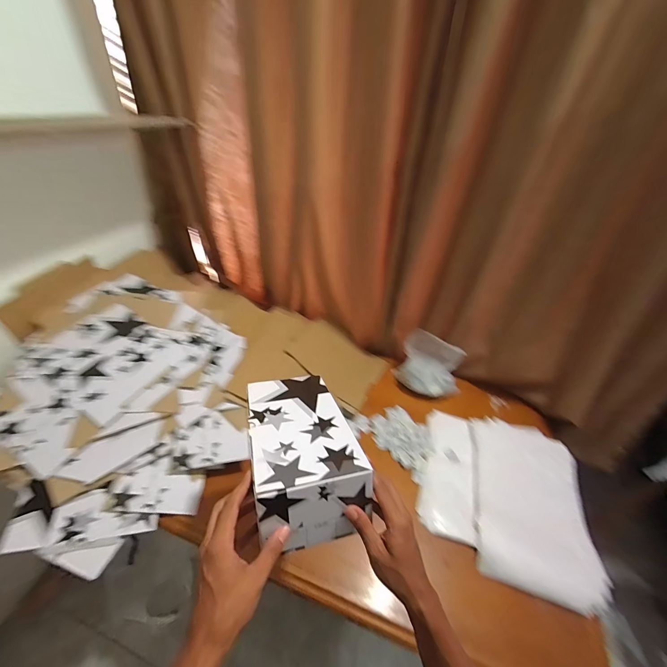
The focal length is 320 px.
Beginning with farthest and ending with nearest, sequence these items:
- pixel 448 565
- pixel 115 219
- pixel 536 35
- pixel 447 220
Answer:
pixel 115 219, pixel 447 220, pixel 448 565, pixel 536 35

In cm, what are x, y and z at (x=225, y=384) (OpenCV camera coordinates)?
(-32.4, 15.4, 95.0)

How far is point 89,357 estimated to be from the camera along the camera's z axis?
0.905 meters

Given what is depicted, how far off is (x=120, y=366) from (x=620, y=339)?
1.410 m

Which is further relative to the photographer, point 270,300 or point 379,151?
point 270,300

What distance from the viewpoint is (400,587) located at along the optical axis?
1.209 ft

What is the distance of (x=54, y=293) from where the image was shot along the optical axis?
1005 millimetres

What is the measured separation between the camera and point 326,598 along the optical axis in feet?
2.180

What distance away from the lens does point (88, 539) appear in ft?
2.285

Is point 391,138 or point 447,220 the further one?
point 447,220

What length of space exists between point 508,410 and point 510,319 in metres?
0.360

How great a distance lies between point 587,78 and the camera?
641 mm

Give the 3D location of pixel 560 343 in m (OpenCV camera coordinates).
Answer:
(0.805, 0.036, 1.123)

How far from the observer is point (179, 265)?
54.32 inches

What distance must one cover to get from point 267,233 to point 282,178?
0.220m

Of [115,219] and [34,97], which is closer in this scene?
[34,97]

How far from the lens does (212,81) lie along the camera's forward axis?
0.890 metres

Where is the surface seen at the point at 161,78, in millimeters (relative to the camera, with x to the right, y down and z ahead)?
(-481, -714, 886)

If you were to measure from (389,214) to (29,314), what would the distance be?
1.125 meters

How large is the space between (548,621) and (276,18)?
1.431 metres

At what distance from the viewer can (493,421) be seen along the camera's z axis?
1020 millimetres

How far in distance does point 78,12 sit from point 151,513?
136.1 cm

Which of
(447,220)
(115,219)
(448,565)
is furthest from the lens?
(115,219)
